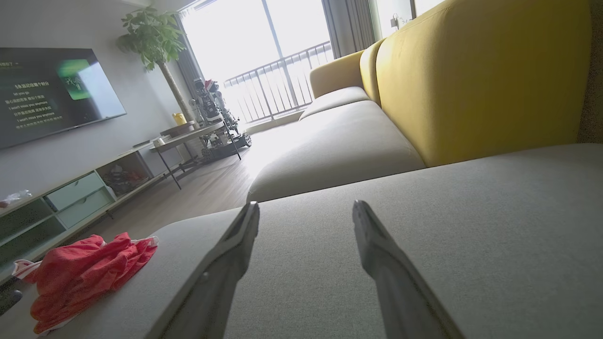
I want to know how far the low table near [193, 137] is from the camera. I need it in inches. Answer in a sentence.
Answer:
Looking through the camera, the low table near [193, 137] is about 94.1 inches away.
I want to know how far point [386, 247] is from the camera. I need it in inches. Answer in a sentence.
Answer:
Looking through the camera, point [386, 247] is about 3.0 inches away.
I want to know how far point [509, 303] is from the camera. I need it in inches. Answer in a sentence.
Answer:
Looking through the camera, point [509, 303] is about 7.7 inches away.
